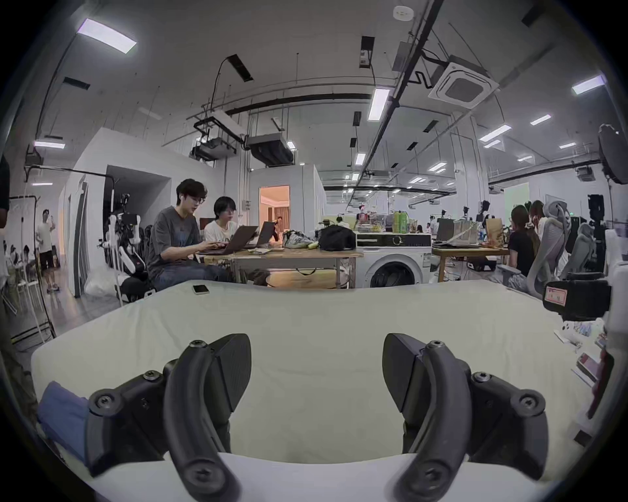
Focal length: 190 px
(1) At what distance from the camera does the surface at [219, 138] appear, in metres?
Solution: 4.24 metres
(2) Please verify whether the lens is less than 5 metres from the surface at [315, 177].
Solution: no
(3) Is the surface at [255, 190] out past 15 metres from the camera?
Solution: no
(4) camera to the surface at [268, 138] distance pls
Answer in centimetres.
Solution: 450 centimetres
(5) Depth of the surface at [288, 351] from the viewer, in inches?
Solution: 17 inches
